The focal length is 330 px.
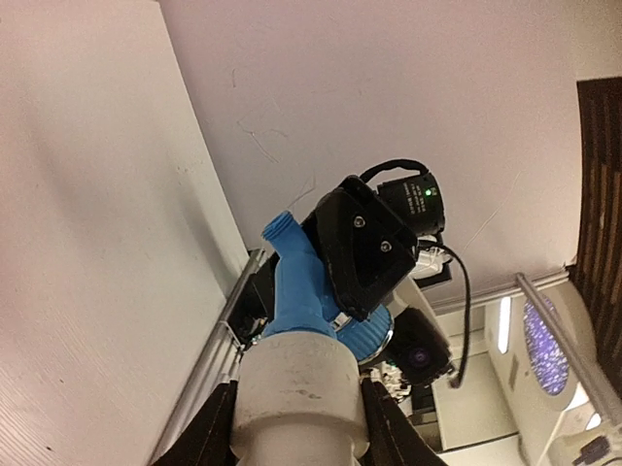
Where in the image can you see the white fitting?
(296,388)

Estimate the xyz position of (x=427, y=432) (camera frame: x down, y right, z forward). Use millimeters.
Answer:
(3229, 1955, 4266)

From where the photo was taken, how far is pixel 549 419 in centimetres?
261.8

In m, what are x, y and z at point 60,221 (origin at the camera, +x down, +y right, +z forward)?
(-0.007, -0.294, 0.328)

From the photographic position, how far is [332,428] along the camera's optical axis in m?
0.069

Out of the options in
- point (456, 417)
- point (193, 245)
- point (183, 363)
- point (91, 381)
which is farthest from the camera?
point (456, 417)

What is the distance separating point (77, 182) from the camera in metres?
0.365

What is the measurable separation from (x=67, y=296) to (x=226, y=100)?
0.577 metres

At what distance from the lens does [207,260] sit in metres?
0.664

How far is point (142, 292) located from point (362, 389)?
448mm

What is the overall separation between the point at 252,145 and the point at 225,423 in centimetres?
75.3

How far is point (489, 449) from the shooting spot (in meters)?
3.615

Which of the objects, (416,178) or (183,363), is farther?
(183,363)

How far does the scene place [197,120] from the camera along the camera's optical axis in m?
0.759

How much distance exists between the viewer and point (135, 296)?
43.6 cm

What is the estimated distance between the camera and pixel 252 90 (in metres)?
0.724

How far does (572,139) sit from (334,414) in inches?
37.49
